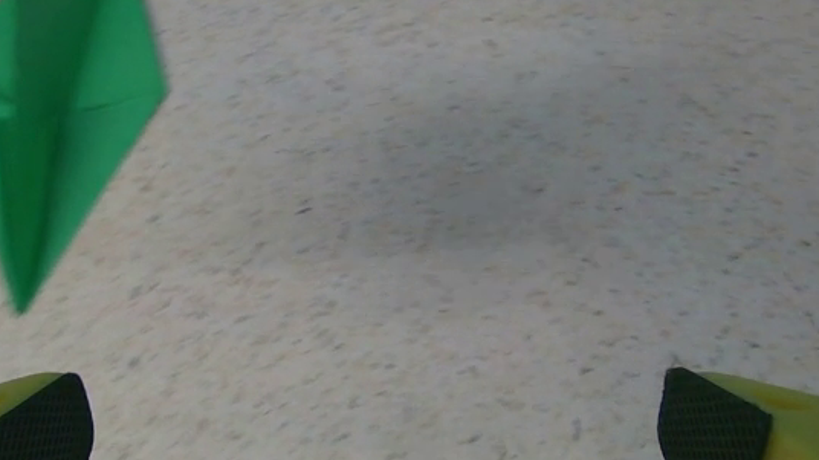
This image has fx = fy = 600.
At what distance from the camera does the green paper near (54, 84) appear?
30.7 cm
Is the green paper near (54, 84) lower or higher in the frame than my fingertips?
higher
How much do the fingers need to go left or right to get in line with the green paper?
16.5 cm to the left
